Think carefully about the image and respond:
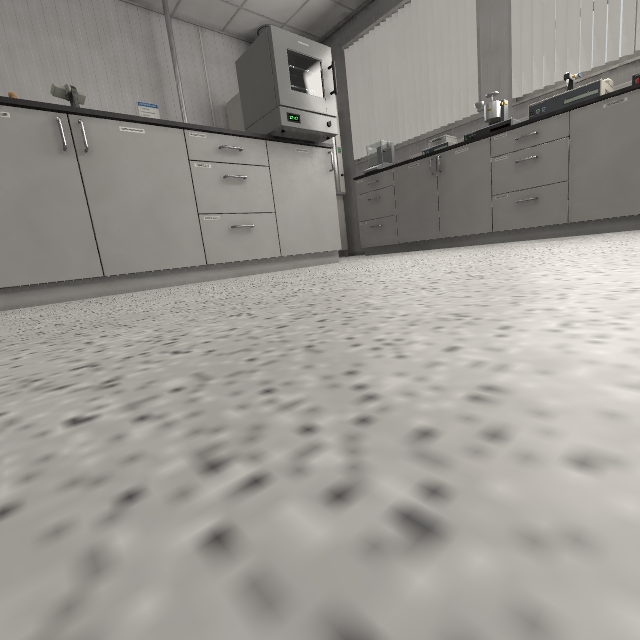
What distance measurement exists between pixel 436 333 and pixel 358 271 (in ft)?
3.67

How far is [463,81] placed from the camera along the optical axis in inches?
138.60

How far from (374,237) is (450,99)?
62.58 inches

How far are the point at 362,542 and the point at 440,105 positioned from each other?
4.51 meters

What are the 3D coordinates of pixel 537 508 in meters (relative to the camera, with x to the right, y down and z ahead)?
(0.071, 0.062, 0.115)

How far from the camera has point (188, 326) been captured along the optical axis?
559 millimetres

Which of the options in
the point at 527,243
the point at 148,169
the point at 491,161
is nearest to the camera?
the point at 148,169

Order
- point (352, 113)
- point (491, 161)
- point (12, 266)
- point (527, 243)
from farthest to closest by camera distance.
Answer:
1. point (352, 113)
2. point (491, 161)
3. point (527, 243)
4. point (12, 266)

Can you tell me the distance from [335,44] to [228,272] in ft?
13.85

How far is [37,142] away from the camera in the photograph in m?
1.59

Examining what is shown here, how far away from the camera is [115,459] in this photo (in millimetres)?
177

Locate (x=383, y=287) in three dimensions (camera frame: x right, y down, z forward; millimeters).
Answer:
(141, -72, 779)

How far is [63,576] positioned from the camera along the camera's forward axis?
0.11 meters

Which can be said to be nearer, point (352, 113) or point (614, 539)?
point (614, 539)

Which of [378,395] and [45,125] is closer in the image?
[378,395]

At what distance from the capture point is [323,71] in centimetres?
240.1

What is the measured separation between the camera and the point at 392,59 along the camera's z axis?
4059 mm

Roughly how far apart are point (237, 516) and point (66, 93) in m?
3.50

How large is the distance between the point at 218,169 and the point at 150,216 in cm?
52.0

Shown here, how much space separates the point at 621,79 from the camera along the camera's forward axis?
2.71m

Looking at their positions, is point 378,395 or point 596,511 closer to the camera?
point 596,511

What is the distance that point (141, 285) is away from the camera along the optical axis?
76.75 inches

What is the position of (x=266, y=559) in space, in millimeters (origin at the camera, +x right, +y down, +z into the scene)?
(-16, 73, 107)
